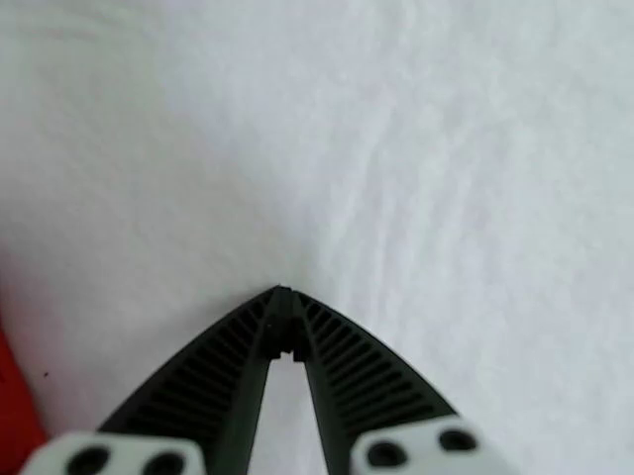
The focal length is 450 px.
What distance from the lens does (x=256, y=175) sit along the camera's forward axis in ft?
0.472

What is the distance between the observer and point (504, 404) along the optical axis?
0.549 feet

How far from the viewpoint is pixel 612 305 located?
164 millimetres

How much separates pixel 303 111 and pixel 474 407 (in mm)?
124

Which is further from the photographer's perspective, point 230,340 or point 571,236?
point 571,236

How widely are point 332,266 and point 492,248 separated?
0.058m

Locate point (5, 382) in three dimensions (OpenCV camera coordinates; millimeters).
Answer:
(-100, 46, 143)

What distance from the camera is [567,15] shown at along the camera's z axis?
0.150 meters

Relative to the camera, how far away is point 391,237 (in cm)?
15.3

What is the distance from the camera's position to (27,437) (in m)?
0.145

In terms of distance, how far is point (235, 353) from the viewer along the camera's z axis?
104 mm

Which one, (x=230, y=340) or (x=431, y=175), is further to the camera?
(x=431, y=175)

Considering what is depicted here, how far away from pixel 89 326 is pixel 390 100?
0.410ft

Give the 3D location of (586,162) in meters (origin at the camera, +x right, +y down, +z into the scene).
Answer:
(0.094, -0.026, 0.157)

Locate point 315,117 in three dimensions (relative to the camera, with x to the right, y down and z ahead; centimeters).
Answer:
(0.0, -3.8, 14.2)

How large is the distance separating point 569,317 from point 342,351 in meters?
0.104

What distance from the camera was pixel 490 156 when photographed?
15.5 cm

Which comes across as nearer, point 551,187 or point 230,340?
point 230,340

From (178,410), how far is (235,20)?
0.111 metres

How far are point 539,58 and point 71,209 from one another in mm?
162

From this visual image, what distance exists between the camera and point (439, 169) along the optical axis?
15.5 cm
